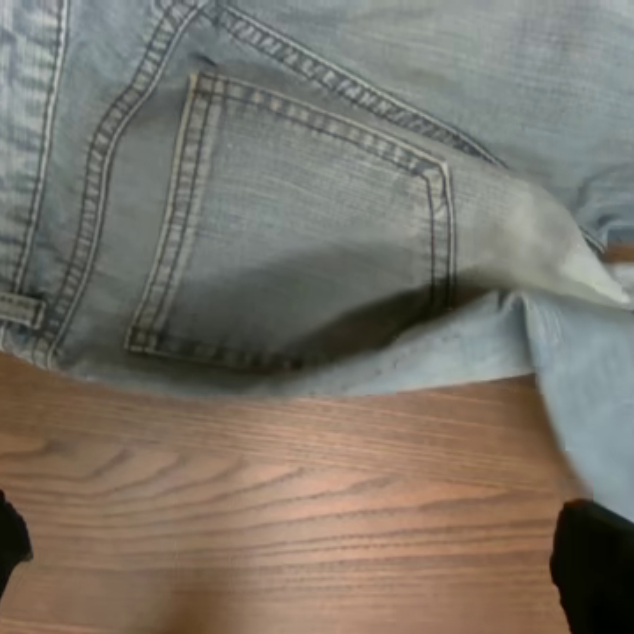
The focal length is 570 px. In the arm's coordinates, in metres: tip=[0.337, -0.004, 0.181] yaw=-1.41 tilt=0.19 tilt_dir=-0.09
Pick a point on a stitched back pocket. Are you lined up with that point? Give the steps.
Stitched back pocket: at (284, 231)
Where the gripper would land: (265, 282)
Gap right in the picture ≈ 0.009 m
Gap up in the picture ≈ 0.025 m
Picture right, in the arm's axes = (cos(yaw), sin(yaw)) = (cos(-1.41), sin(-1.41)) = (0.160, -0.987)
Picture up, in the arm's axes = (-sin(yaw), cos(yaw)) = (0.987, 0.160)
Move = gap right · picture right + gap up · picture up = 0.009 · (0.160, -0.987) + 0.025 · (0.987, 0.160) = (0.026, -0.005) m
Goal = tip + move = (0.337, -0.004) + (0.026, -0.005) = (0.363, -0.009) m
Distance to move = √(0.026² + (-0.005)²) = 0.026 m
Lined up (within 0.02 m)? 0.026 ≥ 0.02, so no
